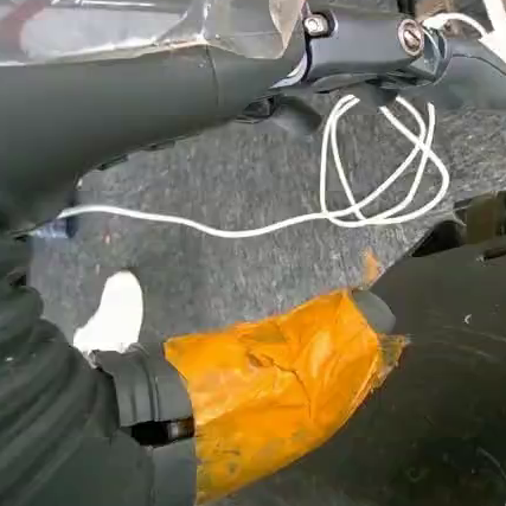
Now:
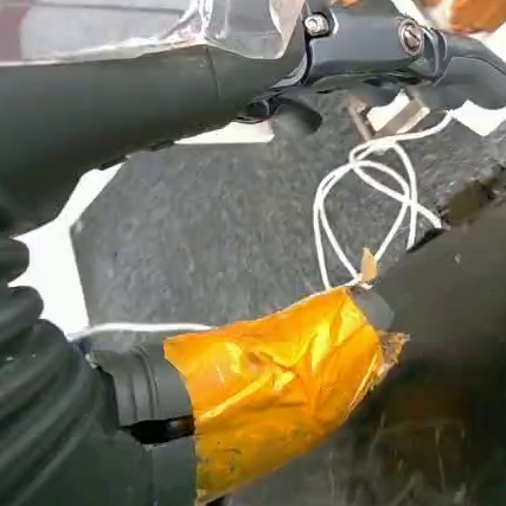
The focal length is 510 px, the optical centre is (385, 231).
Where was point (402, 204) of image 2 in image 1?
[414, 146]
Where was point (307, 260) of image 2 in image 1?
[309, 176]
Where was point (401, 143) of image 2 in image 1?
hidden
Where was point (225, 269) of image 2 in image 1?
[226, 164]
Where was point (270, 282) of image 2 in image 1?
[268, 188]
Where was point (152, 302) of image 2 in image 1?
[146, 177]
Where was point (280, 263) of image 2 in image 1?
[281, 172]
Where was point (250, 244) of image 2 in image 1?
[255, 145]
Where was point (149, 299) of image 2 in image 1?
[145, 172]
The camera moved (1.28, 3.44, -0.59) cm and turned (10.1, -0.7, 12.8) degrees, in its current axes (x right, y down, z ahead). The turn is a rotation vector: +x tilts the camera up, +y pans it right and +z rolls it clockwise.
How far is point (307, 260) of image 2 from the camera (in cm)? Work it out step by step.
In image 1: (309, 176)
Lens distortion: small
With the camera's turn undone = (309, 176) rotated by (-10.1, 0.7, -12.8) degrees = (315, 283)
Shift in y = 283 - 260 = 23 px
Pixels from centre = 283 - 231 = 52 px
Depth = (focal length · move down - pixels from centre · move ahead) / shift = (510 · 3.44 - 52 · (-0.59)) / 23 = (1754.4 - (-30.68)) / 23 = 1785.08 / 23 = 77.6 cm
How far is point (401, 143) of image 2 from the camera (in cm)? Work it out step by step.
In image 1: hidden, so can't triangulate
Estimated depth ≈ 69.0 cm
